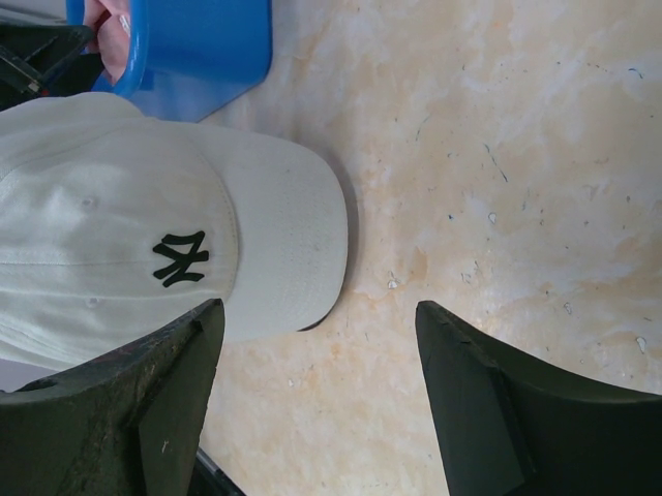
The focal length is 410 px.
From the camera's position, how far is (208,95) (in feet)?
1.307

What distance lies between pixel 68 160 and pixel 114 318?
3.44 inches

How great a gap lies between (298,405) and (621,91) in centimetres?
33.3

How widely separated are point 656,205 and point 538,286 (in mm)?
58

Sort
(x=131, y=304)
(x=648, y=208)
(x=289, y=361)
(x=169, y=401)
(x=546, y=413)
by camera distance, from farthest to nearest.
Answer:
(x=289, y=361) > (x=131, y=304) > (x=648, y=208) > (x=169, y=401) > (x=546, y=413)

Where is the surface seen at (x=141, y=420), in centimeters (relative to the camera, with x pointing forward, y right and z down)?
(8.2, -3.9, 3.5)

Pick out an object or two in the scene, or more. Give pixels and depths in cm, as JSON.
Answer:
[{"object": "white cap", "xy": [104, 249], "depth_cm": 20.9}]

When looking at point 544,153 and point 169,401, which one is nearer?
point 169,401

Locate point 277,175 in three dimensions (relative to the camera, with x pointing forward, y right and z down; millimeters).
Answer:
(273, -36, -51)

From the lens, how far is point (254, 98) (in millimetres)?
407

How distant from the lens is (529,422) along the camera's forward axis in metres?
0.069

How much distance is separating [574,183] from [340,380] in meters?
0.220

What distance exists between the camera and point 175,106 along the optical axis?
0.435 meters

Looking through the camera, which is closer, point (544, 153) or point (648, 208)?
point (648, 208)

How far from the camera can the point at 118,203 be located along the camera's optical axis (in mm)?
212

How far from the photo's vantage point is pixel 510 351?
0.313ft

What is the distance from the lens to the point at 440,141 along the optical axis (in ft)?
0.773

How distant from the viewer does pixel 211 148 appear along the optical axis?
26.2 cm
